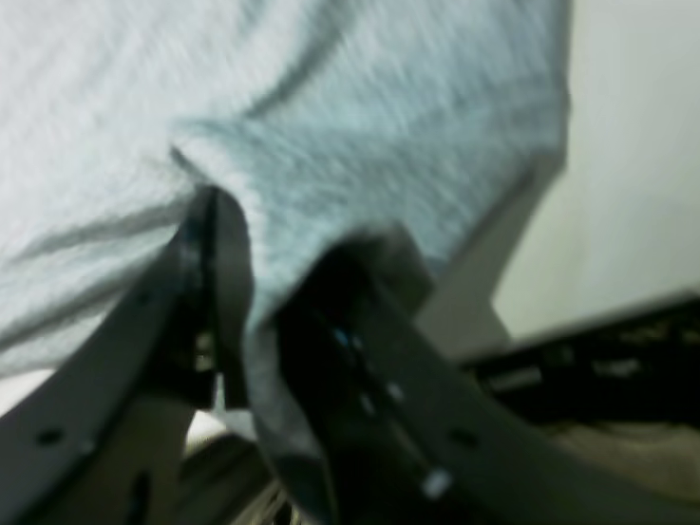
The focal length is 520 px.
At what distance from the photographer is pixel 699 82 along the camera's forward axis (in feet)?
0.50

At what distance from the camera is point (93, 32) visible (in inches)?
7.62

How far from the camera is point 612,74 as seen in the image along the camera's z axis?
0.16 meters

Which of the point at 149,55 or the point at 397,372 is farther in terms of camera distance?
the point at 149,55

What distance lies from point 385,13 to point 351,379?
0.412ft

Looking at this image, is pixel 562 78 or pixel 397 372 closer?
pixel 397 372

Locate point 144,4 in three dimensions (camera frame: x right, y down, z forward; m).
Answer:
(-0.077, -0.098, 0.187)

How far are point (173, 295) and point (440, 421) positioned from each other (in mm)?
46

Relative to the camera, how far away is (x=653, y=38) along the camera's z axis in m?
0.16

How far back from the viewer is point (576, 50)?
0.512 ft

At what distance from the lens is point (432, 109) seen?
15.6cm

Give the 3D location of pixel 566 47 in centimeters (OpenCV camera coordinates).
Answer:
(6.1, -6.1, 15.5)

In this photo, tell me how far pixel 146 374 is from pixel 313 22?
13.5 cm

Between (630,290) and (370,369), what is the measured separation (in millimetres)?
115

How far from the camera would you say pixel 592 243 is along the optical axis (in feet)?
0.53

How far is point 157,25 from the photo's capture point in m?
0.19

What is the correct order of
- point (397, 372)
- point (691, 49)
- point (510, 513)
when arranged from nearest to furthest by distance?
point (510, 513) < point (397, 372) < point (691, 49)

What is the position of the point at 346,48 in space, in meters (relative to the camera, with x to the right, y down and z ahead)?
(-0.002, -0.067, 0.164)

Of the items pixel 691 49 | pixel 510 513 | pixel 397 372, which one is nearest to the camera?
pixel 510 513

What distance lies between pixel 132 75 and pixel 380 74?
0.10 m

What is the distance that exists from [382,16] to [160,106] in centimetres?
8.6

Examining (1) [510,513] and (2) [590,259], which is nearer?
(1) [510,513]

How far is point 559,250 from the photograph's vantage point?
16.2 centimetres
